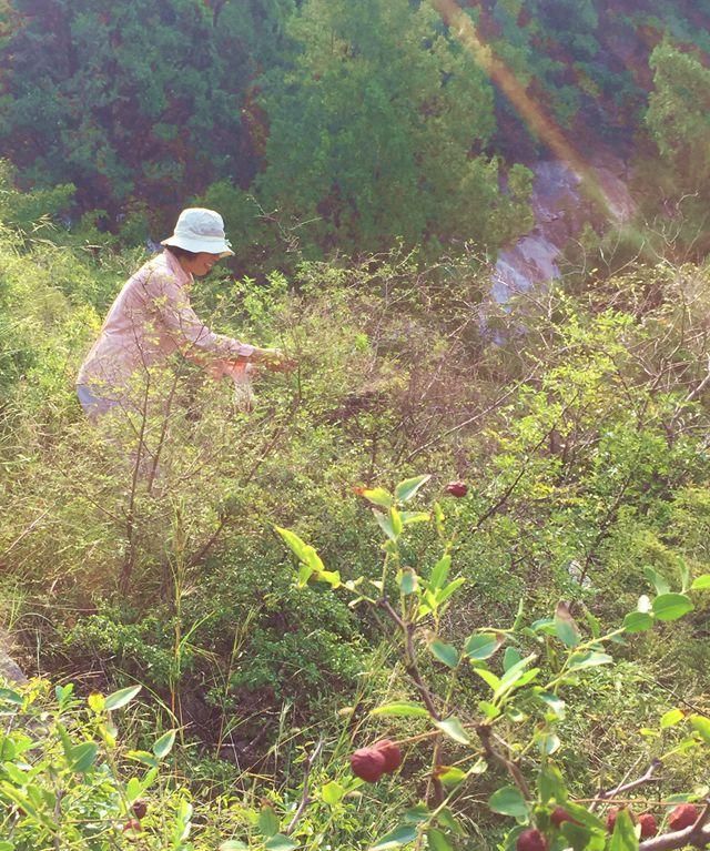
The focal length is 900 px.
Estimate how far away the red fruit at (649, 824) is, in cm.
121.4
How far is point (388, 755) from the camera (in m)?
1.104
